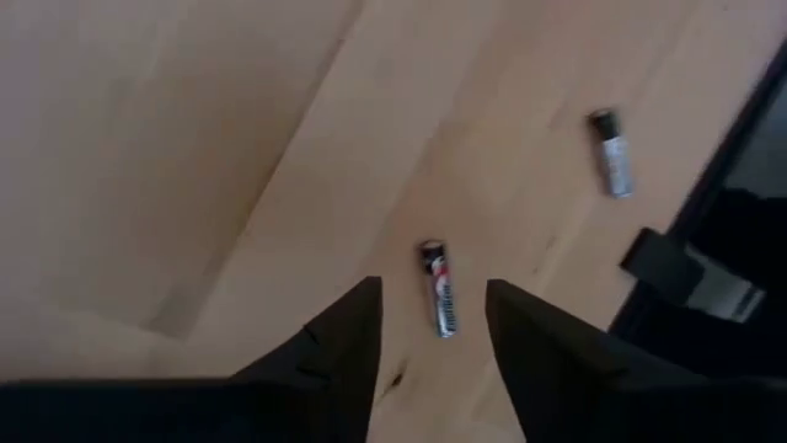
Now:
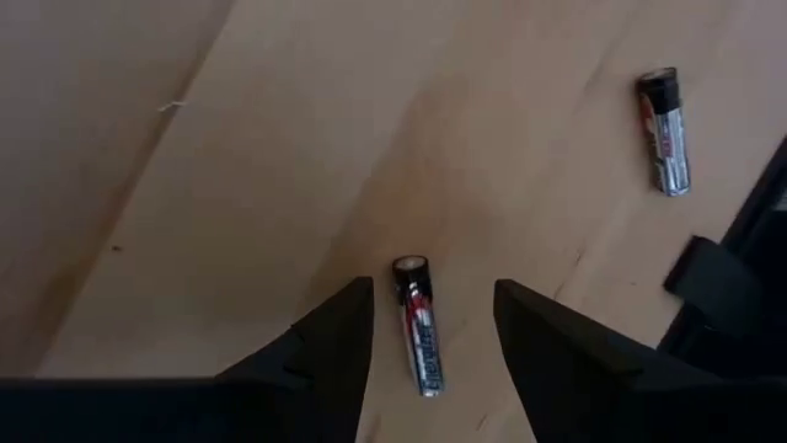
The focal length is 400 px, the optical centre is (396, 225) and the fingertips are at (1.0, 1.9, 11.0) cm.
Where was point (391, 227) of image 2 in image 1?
[417, 220]
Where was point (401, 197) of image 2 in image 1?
[423, 201]
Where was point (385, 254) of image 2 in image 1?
[413, 238]
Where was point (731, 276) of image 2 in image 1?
[672, 258]
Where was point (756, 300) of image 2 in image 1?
[696, 278]
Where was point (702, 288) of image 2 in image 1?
[650, 268]
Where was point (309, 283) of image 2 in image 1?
[363, 258]
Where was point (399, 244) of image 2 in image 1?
[422, 231]
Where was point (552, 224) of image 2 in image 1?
[529, 219]
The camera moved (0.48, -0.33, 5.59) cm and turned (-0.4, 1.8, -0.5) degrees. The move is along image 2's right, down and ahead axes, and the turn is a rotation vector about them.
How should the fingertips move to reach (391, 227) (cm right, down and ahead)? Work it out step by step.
Match in image 1: (417, 220)
Lens distortion: small
With the camera's turn undone = (417, 220) rotated by (0.4, -1.8, 0.5) degrees = (404, 217)
Parallax in x = 404 - 391 = 13 px
Pixels from centre = 404 - 396 = 8 px
Depth = (focal length * move right - pixels from centre * move ahead) / parallax = (400 * 0.48 - 8 * 5.59) / 13 = (192 - 44.72) / 13 = 147.28 / 13 = 11.3 cm
Right of the camera = (x - centre x) * depth / focal length = (391 - 396) * 11.3 / 400 = -0.1 cm
Down from the camera = (y - centre y) * depth / focal length = (227 - 225) * 11.3 / 400 = 0.1 cm
Offset = (right, down, depth) - fingertips = (-0.1, 0.1, 11.3) - (1.0, 1.9, 11.0) = (-1.1, -1.8, 0.3) cm
If I closed now, would that point be between the fingertips? maybe
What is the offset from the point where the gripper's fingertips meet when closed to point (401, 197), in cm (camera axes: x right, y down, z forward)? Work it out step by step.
Match in image 1: (423, 201)
Lens distortion: small
With the camera's turn undone = (423, 201) rotated by (0.4, -1.8, 0.5) degrees = (411, 198)
Parallax in x = 411 - 401 = 10 px
Pixels from centre = 411 - 396 = 15 px
Depth = (focal length * move right - pixels from centre * move ahead) / parallax = (400 * 0.48 - 15 * 5.59) / 10 = (192 - 83.85) / 10 = 108.15 / 10 = 10.8 cm
Right of the camera = (x - centre x) * depth / focal length = (401 - 396) * 10.8 / 400 = 0.1 cm
Down from the camera = (y - centre y) * depth / focal length = (197 - 225) * 10.8 / 400 = -0.8 cm
Offset = (right, down, depth) - fingertips = (0.1, -0.8, 10.8) - (1.0, 1.9, 11.0) = (-0.9, -2.7, -0.2) cm
If I closed now, would that point be between the fingertips? no
